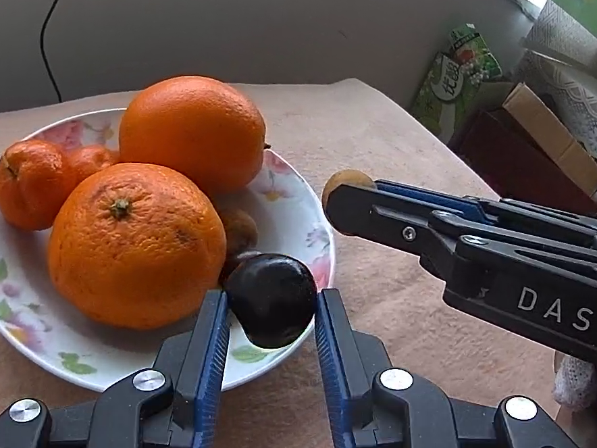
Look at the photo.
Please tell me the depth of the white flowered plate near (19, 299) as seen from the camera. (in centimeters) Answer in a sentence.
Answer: The z-distance from the camera to the white flowered plate near (19, 299) is 14.2 centimeters.
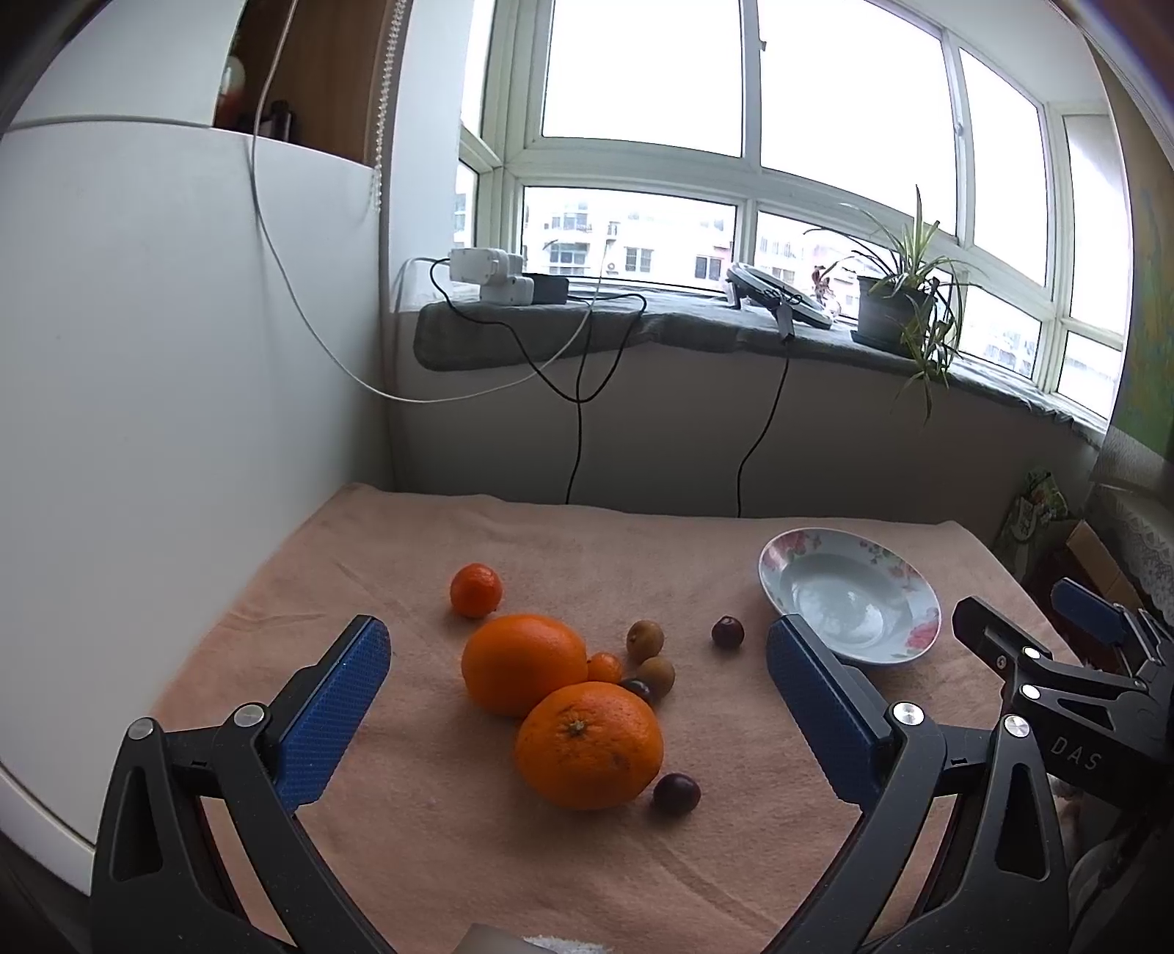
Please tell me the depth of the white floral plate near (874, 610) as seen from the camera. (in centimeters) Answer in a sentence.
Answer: The z-distance from the camera to the white floral plate near (874, 610) is 33.3 centimeters.
